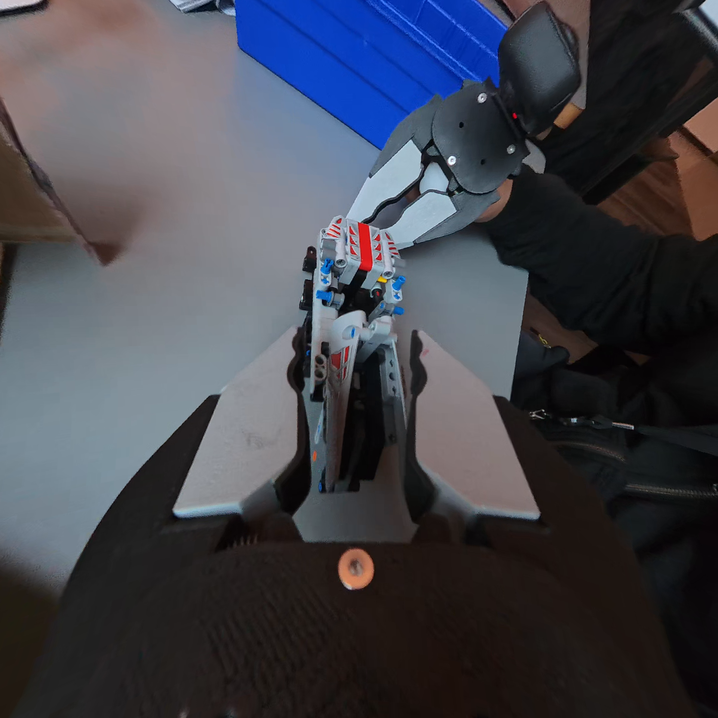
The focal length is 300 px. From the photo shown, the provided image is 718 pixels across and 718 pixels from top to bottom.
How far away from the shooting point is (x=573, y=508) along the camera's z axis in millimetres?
62

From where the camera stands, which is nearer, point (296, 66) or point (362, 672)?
point (362, 672)

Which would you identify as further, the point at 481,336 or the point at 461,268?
the point at 461,268

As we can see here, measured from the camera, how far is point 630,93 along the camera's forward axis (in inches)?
32.01

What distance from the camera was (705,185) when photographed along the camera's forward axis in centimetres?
353.2

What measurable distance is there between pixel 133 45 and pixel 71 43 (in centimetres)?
4.7

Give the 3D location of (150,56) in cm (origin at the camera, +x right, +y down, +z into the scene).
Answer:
(-19.2, -27.8, 27.7)

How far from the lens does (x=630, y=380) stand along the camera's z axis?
0.349 m

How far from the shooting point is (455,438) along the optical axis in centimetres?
7.8

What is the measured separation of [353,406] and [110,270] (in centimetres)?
18.7

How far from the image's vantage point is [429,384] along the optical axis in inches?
3.80

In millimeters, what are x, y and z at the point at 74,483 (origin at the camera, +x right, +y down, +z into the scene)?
(-146, 64, 155)

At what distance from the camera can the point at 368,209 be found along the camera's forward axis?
247 millimetres

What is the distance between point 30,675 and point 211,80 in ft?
1.439

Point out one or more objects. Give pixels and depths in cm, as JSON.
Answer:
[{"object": "black bag", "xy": [621, 458], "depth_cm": 26.5}, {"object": "grey table", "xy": [155, 349], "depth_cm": 19.1}, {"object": "black sleeve", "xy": [602, 264], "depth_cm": 35.9}, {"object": "blue box", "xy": [349, 58], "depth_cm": 29.1}]

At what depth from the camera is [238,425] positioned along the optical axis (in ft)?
0.267

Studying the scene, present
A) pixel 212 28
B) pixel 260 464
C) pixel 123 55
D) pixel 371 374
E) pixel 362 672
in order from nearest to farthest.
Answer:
pixel 362 672
pixel 260 464
pixel 371 374
pixel 123 55
pixel 212 28

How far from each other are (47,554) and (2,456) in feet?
0.176
